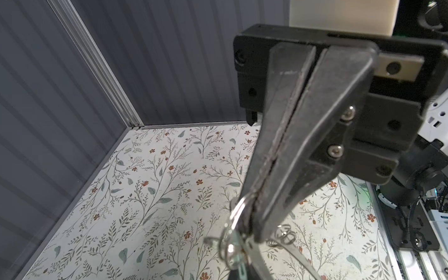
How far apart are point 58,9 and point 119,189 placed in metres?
0.46

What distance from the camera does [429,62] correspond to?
0.09m

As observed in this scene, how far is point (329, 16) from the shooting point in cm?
10.8

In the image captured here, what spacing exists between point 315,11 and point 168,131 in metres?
0.65

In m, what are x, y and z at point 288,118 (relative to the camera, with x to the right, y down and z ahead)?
(0.026, -0.008, 0.082)

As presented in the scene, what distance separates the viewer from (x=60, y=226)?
557 millimetres

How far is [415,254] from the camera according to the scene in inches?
12.47

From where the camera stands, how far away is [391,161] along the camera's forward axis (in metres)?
0.10

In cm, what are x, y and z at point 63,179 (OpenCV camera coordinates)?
(-42.4, 10.2, 60.5)

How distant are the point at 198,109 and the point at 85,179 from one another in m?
0.39

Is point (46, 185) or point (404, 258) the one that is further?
point (46, 185)

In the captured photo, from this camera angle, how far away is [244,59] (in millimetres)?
125

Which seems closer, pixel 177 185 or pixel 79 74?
pixel 177 185

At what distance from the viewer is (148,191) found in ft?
1.82

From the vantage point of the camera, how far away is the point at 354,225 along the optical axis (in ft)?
1.22

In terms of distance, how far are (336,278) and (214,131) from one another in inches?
18.54

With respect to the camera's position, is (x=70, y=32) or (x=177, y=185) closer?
(x=177, y=185)

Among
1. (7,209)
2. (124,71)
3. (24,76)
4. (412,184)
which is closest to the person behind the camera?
(412,184)

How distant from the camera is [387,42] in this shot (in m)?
0.10

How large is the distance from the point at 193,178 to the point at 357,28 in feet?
1.61

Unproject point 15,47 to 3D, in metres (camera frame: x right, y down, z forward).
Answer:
(-0.454, -0.188, 0.528)

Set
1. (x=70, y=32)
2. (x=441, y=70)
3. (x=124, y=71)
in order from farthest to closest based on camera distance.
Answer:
(x=124, y=71) > (x=70, y=32) > (x=441, y=70)

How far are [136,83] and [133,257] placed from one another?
1.673 ft
